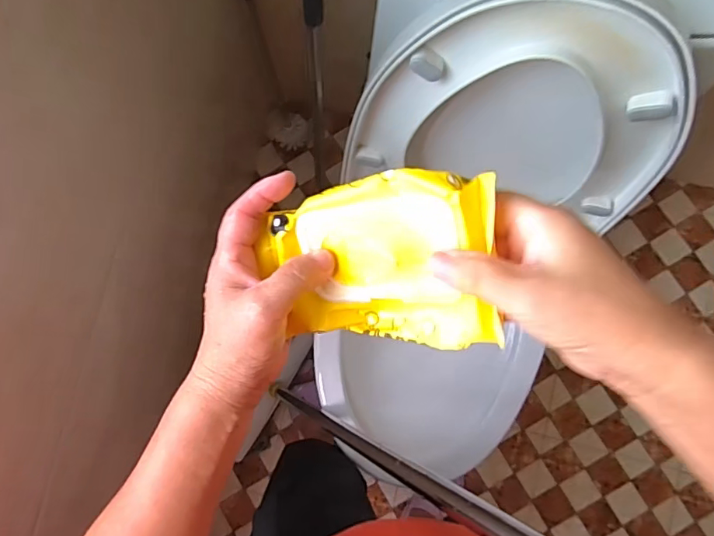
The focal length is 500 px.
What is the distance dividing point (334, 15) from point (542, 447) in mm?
1017

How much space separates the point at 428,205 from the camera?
0.278 m

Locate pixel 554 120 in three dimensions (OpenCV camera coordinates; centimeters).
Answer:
(22.3, -17.0, 60.8)

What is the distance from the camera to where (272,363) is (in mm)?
306

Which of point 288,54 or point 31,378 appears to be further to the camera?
point 288,54

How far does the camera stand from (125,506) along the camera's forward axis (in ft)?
0.941

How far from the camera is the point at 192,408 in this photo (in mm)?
294

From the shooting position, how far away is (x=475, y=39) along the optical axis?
49.7 centimetres

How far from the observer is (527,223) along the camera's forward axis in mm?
263

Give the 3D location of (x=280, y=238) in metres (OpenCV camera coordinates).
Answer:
(-0.049, -0.018, 0.311)

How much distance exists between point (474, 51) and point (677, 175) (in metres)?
0.973

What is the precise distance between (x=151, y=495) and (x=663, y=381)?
0.274m

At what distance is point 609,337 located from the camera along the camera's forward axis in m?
0.234

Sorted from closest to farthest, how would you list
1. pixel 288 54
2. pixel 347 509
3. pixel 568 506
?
1. pixel 347 509
2. pixel 288 54
3. pixel 568 506

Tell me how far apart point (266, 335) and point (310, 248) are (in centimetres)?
6.3

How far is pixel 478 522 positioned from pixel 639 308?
23.6cm

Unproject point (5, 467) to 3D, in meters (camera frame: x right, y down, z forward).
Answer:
(-0.384, 0.217, 0.510)

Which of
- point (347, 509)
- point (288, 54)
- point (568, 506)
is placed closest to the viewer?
point (347, 509)

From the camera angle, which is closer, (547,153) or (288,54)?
(547,153)

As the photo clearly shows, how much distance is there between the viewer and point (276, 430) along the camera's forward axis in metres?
1.180

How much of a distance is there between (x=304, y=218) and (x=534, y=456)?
1092 millimetres

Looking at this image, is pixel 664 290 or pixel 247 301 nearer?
pixel 247 301

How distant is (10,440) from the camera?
506mm
